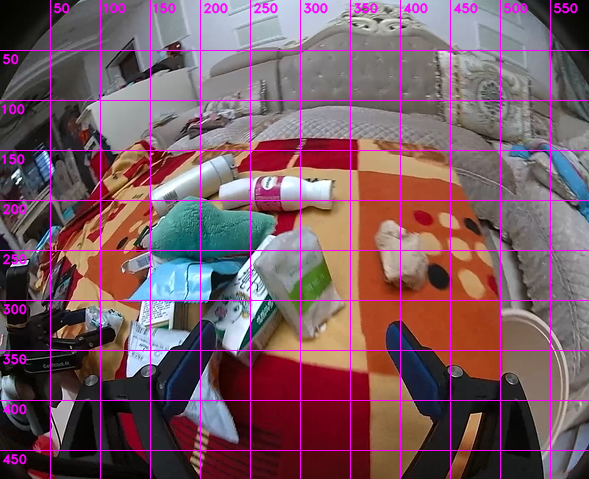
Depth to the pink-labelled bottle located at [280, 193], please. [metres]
About 0.284 m from the camera.
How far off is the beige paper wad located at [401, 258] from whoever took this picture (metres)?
It's about 0.183 m away.
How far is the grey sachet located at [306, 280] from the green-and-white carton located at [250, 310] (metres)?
0.049 m
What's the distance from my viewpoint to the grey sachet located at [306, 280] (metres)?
0.175 m.
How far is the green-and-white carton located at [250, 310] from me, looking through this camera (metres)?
Roughly 0.172 m.
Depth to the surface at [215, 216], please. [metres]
Looks like 0.197 m.
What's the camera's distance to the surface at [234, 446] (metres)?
That's 0.129 m.
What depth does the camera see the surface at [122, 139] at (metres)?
The surface at [122, 139] sits about 1.179 m away.
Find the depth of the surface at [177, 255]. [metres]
Its depth is about 0.182 m.
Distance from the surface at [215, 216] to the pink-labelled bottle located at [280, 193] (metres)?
Approximately 0.112 m.
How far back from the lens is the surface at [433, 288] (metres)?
Close to 0.195 m.
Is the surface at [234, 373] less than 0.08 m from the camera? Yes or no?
no
